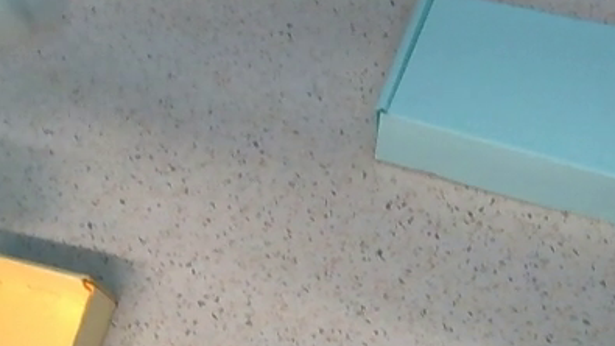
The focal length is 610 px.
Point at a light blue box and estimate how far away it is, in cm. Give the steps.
Position in the image: (534, 106)
Edge pixels: (512, 197), (548, 15)
Span in the image = sqrt((548 - 512)^2 + (197 - 15)^2) = 186 px
Real span: about 11.3 cm
Distance = focal length * real span / span in the image = 610 * 11.3 / 186 = 37.1 cm
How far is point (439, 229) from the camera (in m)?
0.36
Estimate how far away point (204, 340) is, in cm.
35.6
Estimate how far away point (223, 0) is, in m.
0.49
